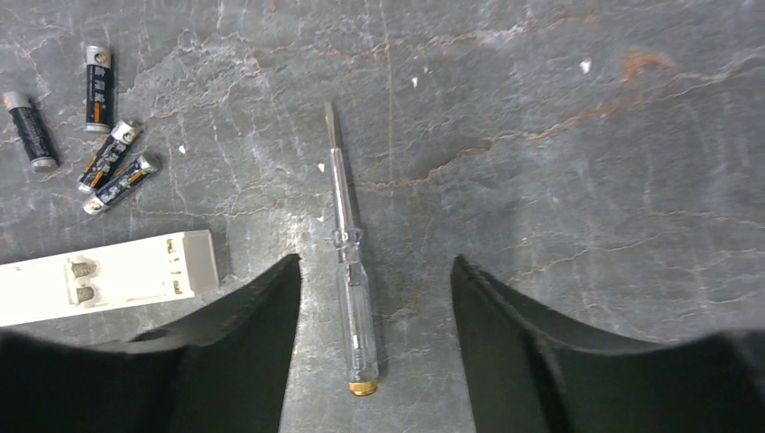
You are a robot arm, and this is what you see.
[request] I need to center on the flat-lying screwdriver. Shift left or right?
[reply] Left.
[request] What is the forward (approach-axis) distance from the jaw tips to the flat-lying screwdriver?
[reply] 2 centimeters.
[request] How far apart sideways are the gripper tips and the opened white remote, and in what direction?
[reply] Left: 13 centimeters.
